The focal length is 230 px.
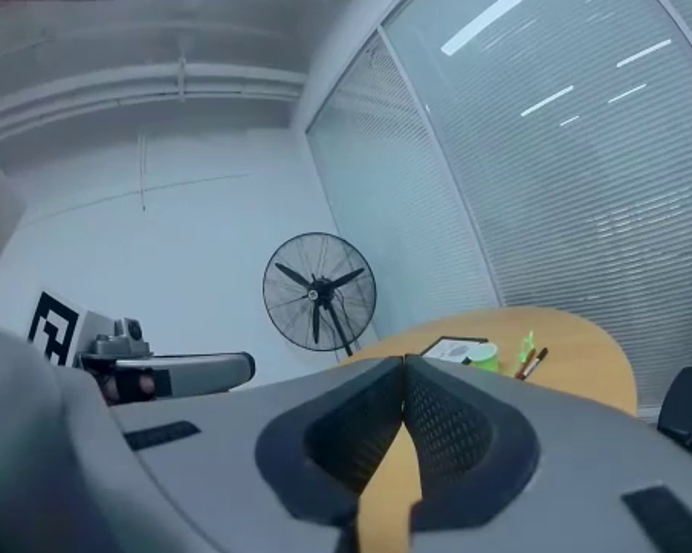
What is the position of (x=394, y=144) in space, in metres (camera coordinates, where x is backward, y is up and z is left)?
(-1.109, 0.719, -0.242)

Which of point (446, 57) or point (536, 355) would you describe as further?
point (446, 57)

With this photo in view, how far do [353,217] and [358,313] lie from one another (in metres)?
0.673

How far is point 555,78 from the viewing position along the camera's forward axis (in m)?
0.397

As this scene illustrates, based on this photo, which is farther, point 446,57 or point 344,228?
point 344,228

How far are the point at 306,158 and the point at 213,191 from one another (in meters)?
0.805

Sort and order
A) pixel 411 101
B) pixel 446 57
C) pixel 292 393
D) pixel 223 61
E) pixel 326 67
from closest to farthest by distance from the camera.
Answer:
pixel 292 393 → pixel 446 57 → pixel 411 101 → pixel 326 67 → pixel 223 61

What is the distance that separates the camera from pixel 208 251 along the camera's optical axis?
1.643 m

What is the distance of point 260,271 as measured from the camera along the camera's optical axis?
1746 mm

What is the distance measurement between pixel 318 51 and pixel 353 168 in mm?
1055

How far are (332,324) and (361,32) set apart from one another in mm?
1934

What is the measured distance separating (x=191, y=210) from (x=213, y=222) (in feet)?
0.649

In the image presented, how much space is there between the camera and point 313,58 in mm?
1400

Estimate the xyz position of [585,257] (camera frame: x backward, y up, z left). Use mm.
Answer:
(-550, 38, -848)

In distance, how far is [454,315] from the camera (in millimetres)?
994

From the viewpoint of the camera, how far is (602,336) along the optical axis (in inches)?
13.62

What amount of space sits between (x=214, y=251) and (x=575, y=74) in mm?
2199

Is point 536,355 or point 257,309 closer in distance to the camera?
point 536,355

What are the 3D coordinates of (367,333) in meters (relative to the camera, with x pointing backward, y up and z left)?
(-1.864, -0.463, -0.162)

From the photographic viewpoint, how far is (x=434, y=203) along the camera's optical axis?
3.405 ft

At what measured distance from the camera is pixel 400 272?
1.413 meters

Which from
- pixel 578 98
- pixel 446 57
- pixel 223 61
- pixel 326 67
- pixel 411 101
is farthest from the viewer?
pixel 223 61

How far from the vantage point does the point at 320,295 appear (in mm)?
1511
